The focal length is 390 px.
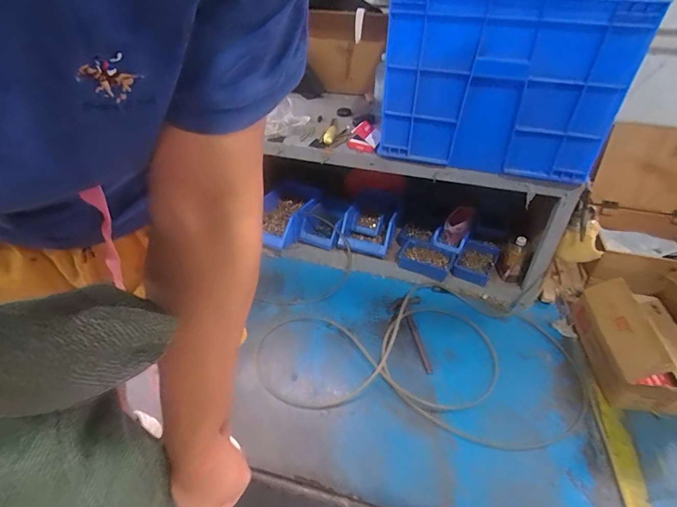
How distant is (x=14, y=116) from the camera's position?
0.572 ft

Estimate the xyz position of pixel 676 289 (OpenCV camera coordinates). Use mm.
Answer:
(1123, 121, 1281)

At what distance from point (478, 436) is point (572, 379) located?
1.262 feet

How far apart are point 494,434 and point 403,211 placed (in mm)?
954

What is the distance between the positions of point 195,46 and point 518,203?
1.237 metres

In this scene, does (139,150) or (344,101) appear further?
(344,101)

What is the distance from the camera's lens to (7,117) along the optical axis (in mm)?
174

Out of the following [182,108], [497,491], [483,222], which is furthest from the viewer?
[483,222]

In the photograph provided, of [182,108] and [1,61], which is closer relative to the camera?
[1,61]

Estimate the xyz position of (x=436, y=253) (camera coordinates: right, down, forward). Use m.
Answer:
(0.383, 0.001, 1.501)

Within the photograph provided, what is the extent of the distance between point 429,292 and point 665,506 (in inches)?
32.52

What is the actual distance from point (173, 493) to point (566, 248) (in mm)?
1316

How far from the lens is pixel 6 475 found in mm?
280

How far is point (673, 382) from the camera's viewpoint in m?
1.029

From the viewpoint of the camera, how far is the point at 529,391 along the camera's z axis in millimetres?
1131

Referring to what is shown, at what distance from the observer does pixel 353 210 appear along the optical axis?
5.257ft

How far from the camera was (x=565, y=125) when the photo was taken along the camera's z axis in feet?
3.442

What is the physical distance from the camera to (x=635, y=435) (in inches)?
41.49

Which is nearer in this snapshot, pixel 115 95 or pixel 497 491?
pixel 115 95

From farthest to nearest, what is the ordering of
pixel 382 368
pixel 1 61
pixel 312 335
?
pixel 312 335, pixel 382 368, pixel 1 61

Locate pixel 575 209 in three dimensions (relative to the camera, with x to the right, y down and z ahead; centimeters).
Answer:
(73.8, -13.6, 120.1)

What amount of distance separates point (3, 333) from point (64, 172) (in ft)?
0.298

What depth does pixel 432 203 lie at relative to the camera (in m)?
1.549
